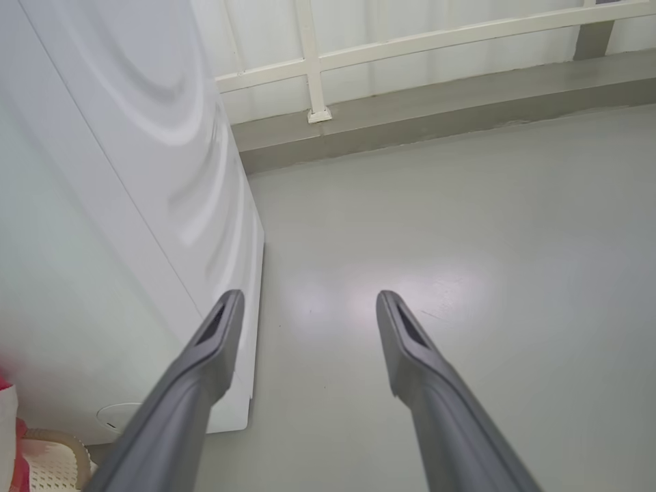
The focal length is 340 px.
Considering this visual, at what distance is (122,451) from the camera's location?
0.178 feet

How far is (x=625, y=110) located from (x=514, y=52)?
354 millimetres

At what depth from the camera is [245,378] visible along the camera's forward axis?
0.438 meters

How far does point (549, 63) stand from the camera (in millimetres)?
1046

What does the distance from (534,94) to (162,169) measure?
3.198ft

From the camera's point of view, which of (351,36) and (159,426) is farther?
(351,36)

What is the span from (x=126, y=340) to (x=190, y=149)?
21.8 cm

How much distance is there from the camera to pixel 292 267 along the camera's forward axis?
2.141ft

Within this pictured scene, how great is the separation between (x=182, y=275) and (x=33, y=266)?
117 millimetres

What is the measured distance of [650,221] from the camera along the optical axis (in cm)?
60.5

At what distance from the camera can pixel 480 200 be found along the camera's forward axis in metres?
0.717

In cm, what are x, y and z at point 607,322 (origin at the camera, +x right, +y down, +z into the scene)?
(38.1, 10.5, 48.5)

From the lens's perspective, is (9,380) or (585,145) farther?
(585,145)

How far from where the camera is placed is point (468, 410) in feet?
0.216

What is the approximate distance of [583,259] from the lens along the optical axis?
570 mm

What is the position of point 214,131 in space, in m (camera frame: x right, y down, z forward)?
(-0.167, -0.168, 0.479)

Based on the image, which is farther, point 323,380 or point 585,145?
point 585,145
